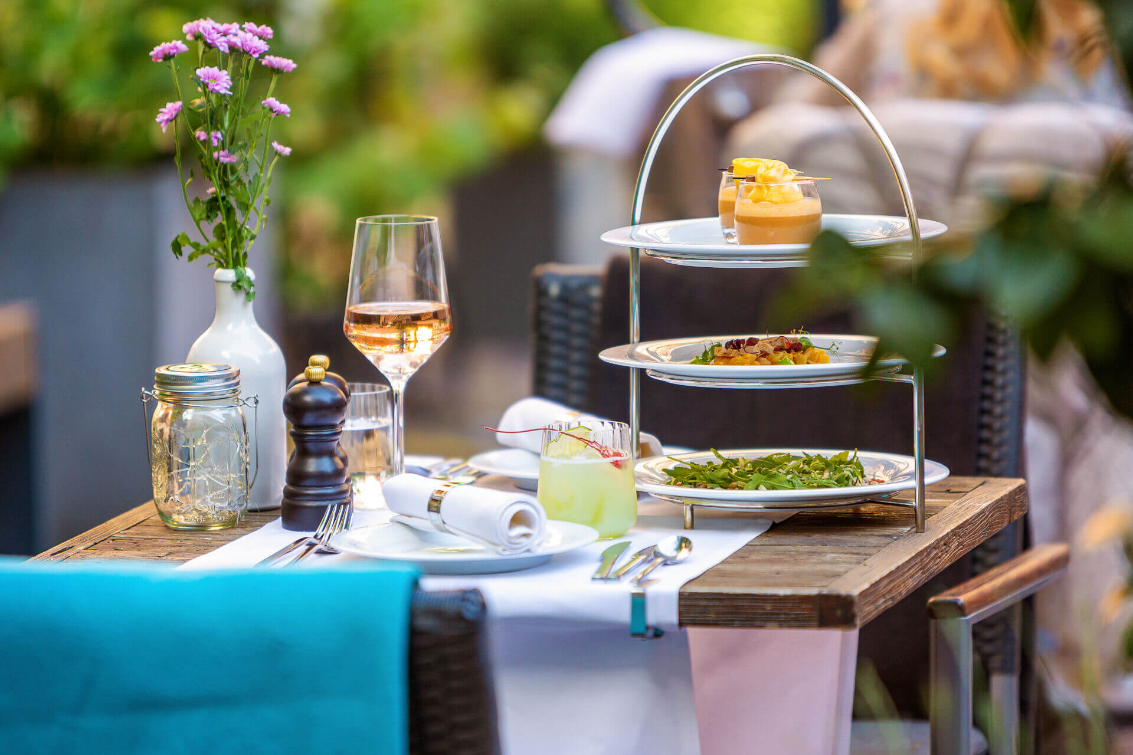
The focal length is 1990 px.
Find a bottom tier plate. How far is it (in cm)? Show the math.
Position in the image: (785, 498)
Edges: (638, 485), (946, 475)
Apparent size = √((946 - 638)² + (485 - 475)²) = 308 px
Real size ≈ 23.7 cm
Depth = focal length × real size / apparent size = 1990 × 23.7 / 308 = 153.1 cm
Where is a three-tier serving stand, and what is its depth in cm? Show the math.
Position in the image: (769, 264)
Edges: (719, 67), (858, 502)
Apparent size = √((858 - 719)² + (502 - 67)²) = 457 px
Real size ≈ 34.8 cm
Depth = focal length × real size / apparent size = 1990 × 34.8 / 457 = 151.5 cm
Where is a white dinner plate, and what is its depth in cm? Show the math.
Position in the image: (765, 374)
Edges: (598, 357), (942, 353)
Apparent size = √((942 - 598)² + (357 - 353)²) = 344 px
Real size ≈ 26.3 cm
Depth = focal length × real size / apparent size = 1990 × 26.3 / 344 = 152.1 cm
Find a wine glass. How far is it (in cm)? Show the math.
Position in the image: (396, 304)
Edges: (396, 215), (399, 473)
Apparent size = √((399 - 396)² + (473 - 215)²) = 258 px
Real size ≈ 21.5 cm
Depth = focal length × real size / apparent size = 1990 × 21.5 / 258 = 165.8 cm
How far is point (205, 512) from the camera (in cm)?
158.7
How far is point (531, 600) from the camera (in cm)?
137.4
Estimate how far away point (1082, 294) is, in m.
0.811
